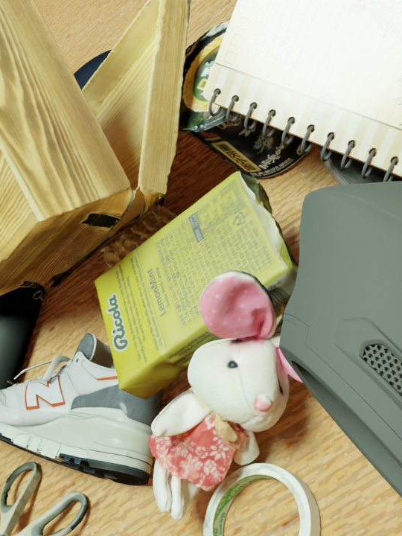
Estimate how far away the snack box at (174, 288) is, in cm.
57.6
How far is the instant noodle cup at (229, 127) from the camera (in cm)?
67.3
